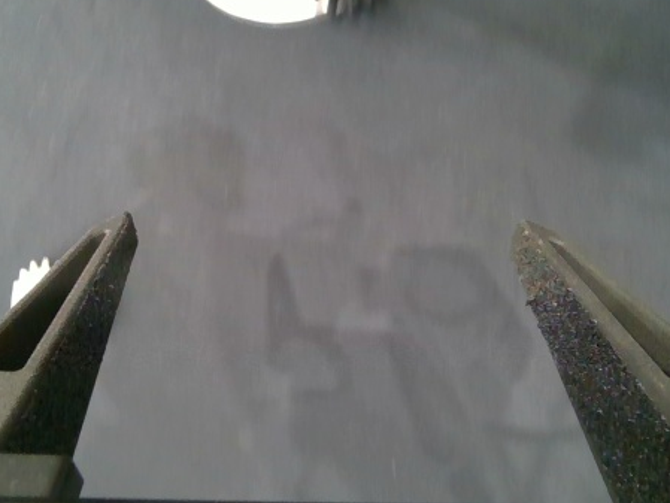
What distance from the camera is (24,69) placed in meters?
0.277

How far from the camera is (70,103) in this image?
0.273m

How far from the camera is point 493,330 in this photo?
0.254 metres

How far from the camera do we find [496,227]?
25.5 centimetres

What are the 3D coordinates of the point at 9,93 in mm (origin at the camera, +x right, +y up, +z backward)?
(-202, 98, -277)

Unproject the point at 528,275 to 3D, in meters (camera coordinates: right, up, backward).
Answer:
(0.046, -0.006, -0.122)

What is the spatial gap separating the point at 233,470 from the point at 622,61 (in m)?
0.292

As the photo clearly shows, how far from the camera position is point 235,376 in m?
0.263

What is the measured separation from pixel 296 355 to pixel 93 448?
0.133 meters

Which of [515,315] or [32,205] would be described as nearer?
[515,315]

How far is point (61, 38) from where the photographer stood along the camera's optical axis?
27.5cm

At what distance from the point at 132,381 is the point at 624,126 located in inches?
11.50

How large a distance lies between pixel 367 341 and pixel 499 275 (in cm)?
7.4

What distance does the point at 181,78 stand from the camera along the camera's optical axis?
0.878 ft

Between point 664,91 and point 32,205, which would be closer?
point 664,91

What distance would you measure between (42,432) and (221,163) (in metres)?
0.209

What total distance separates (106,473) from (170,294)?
0.111 metres

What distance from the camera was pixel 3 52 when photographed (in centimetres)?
27.8

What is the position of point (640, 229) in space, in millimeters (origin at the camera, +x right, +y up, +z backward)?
(147, 11, -251)

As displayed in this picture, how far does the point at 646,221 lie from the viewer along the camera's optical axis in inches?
9.86
